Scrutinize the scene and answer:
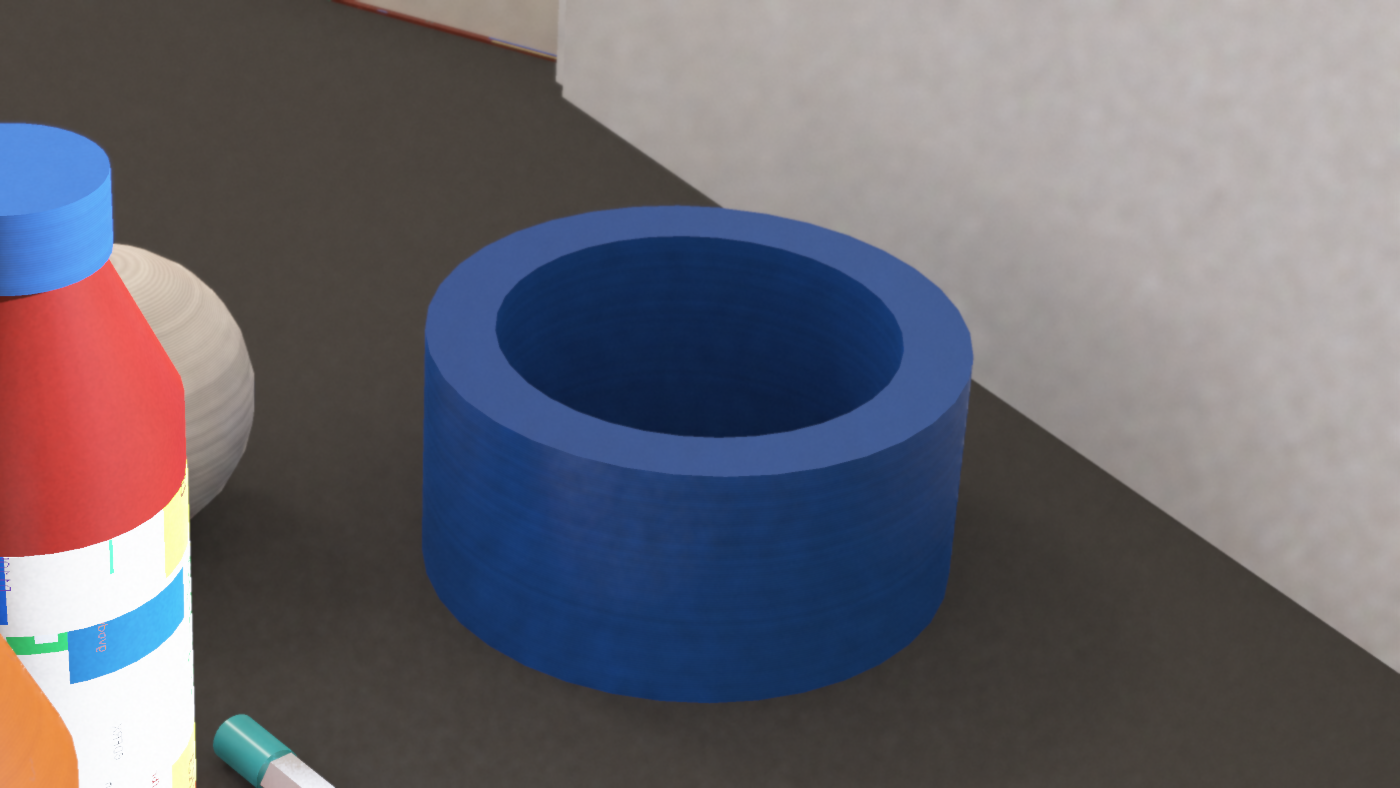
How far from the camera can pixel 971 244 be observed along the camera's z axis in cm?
68.4

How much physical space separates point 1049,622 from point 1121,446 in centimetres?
5.7

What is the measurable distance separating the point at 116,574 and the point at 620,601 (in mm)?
115

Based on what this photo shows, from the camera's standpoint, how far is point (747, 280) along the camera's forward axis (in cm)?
64.5

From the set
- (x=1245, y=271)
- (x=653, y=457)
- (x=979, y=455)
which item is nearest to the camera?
(x=653, y=457)

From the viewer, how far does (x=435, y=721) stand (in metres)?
0.580

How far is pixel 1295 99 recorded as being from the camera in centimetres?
59.3

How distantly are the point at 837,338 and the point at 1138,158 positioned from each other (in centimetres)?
6.8

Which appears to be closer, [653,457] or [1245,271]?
[653,457]

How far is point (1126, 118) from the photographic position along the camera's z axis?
2.077 ft

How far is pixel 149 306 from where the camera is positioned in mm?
595

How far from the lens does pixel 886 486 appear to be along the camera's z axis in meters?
0.581

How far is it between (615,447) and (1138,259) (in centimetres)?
12.7

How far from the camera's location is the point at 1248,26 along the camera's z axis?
59.9cm

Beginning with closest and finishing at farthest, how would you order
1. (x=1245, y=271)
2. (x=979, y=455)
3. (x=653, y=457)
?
(x=653, y=457), (x=1245, y=271), (x=979, y=455)

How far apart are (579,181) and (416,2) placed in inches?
3.83

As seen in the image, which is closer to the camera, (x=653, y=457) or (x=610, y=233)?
(x=653, y=457)

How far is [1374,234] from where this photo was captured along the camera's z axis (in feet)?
1.921

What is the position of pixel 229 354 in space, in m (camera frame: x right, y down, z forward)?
(-0.087, -0.007, 0.605)

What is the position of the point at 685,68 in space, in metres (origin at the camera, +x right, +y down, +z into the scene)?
(-0.003, -0.075, 0.756)

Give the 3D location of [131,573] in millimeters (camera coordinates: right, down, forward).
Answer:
(-86, 27, 494)

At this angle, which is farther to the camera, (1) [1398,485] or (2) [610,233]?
(2) [610,233]

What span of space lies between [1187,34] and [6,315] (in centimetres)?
24.3
